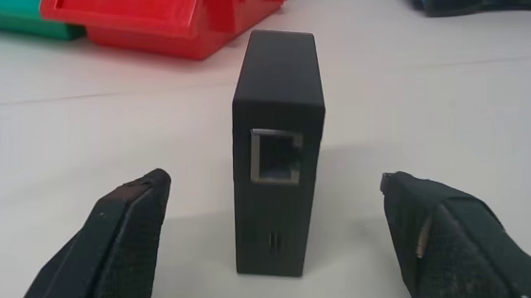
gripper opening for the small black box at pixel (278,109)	2 cm
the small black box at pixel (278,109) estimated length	7 cm
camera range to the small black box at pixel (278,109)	8 cm
